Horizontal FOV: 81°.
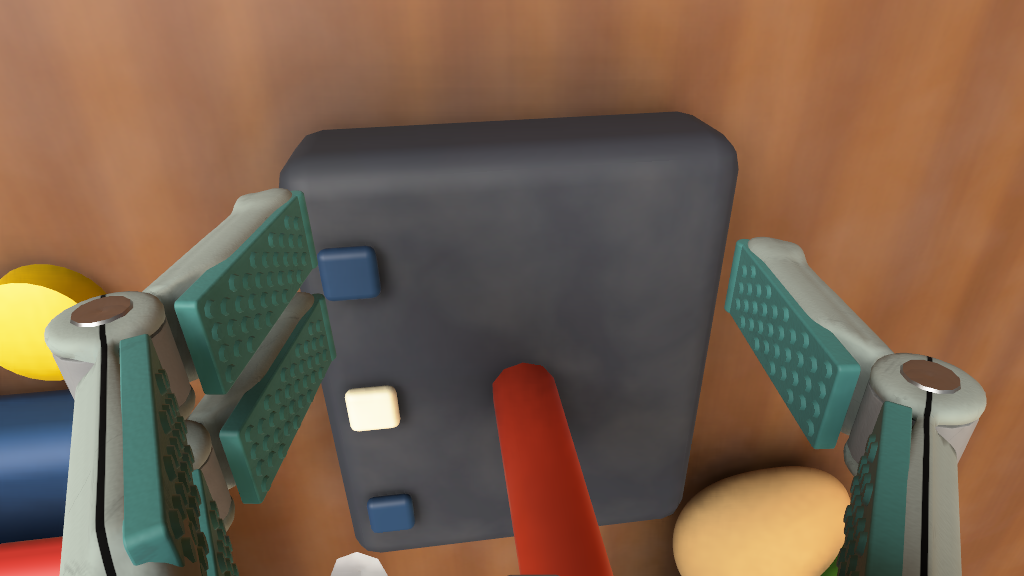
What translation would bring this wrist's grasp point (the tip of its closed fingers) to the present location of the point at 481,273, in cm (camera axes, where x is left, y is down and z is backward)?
(1.3, -0.7, -6.6)

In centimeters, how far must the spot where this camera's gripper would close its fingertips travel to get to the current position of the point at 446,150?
7.3

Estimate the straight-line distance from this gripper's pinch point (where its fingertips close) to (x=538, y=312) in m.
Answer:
0.076

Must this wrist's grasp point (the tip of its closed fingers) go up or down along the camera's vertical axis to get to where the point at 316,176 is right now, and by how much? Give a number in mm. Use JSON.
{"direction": "up", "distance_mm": 35}

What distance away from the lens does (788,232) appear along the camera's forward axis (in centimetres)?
26.4

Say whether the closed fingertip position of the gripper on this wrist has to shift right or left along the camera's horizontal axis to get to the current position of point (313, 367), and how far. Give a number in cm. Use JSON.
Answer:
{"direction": "left", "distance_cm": 4.8}

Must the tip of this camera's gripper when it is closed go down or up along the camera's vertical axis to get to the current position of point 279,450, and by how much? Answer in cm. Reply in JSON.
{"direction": "down", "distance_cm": 3.0}

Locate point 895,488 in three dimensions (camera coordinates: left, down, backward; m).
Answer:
(-0.047, 0.025, -0.074)

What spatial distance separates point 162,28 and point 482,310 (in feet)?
0.457

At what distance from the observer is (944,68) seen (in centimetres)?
23.7

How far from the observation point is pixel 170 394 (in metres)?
0.083

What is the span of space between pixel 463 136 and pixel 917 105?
187 mm

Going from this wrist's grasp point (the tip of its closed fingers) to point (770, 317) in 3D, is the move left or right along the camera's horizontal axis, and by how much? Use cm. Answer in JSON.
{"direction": "right", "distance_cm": 4.8}

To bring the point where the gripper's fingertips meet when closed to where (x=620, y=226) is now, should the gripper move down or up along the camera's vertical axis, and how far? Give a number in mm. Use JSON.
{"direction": "up", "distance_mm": 22}

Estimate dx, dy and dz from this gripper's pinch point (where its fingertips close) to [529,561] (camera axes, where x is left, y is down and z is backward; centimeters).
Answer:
(-0.2, 6.8, -2.1)

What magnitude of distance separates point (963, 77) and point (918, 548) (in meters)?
0.247

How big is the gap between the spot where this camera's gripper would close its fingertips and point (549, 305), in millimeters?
76

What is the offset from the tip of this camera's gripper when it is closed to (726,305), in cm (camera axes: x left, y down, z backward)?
(-4.8, 0.2, -0.9)

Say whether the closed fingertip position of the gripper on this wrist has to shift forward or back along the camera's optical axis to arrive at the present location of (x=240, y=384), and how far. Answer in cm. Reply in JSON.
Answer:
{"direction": "back", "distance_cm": 2.0}

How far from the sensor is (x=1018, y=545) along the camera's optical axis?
0.410m
